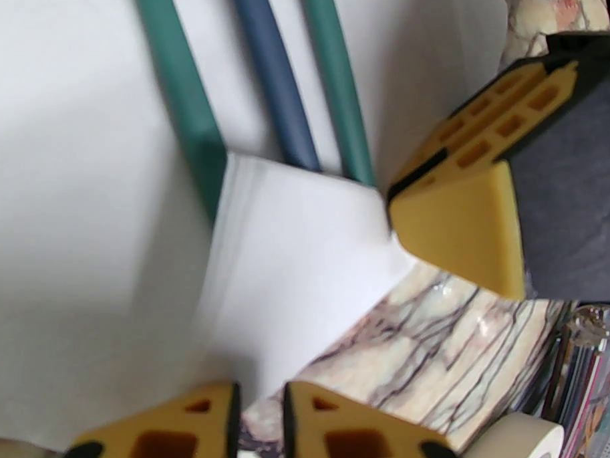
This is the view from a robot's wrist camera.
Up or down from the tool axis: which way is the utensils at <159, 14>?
Up.
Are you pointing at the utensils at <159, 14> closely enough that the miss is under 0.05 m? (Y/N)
N.
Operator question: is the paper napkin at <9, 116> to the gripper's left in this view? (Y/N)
Y.
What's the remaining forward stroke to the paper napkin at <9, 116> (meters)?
0.009 m.
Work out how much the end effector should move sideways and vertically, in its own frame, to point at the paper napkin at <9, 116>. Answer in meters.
Left 0.041 m, up 0.060 m.
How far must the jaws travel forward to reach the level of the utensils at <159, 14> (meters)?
0.028 m.
